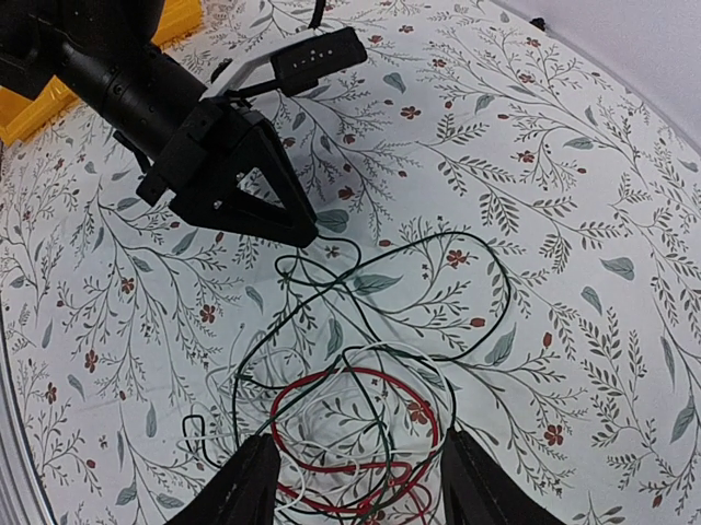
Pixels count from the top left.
How far does the camera sit from pixel [397, 353], in mm? No need to be exact. Number only.
231

Where along the depth axis is pixel [420, 70], counting from the camera, in mm? No need to be exact. Number only.
331

Report the depth value at pixel [588, 22]. (Unit: mm) No need to be exact. Number only.
313

what is distance of pixel [262, 156] to the camera
(Unit: mm) No need to be exact. Number only.
192

Between pixel [420, 70] and pixel [515, 257], how far is it, in mm? No need to be exact. Number only.
209

distance from camera to pixel [93, 370], in mm? No need to be exact. Number only.
251

